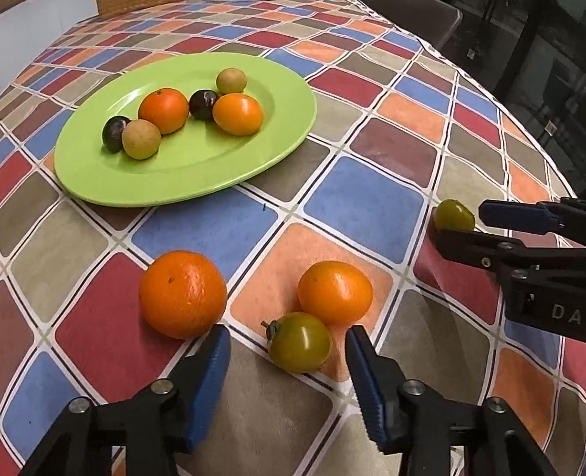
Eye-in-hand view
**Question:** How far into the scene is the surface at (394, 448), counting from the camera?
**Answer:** 0.058 metres

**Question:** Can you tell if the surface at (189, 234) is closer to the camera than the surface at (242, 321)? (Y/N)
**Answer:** N

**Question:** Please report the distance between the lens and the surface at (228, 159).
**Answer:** 0.179 metres

